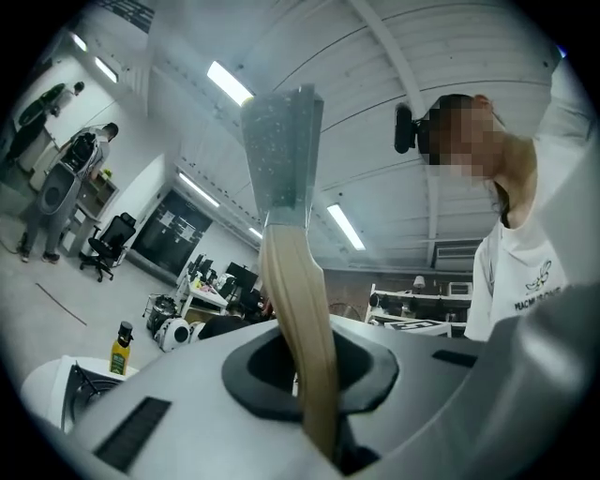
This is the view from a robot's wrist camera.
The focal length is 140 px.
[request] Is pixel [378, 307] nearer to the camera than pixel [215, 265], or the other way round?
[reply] Pixel [378, 307].
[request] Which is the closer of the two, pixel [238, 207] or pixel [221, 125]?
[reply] Pixel [221, 125].
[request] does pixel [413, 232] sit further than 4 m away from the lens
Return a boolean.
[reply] False
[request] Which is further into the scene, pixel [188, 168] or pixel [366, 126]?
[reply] Pixel [188, 168].
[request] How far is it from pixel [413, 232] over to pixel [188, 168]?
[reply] 5.03 m.
